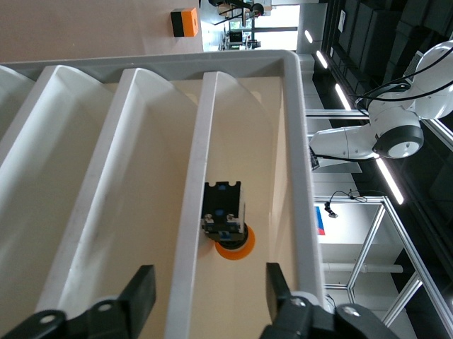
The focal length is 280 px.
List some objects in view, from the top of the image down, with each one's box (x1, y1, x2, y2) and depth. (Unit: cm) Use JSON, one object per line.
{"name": "orange black box", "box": [171, 8, 199, 37], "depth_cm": 80.4}
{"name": "black orange mechanical part", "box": [215, 226, 256, 261], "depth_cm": 24.6}

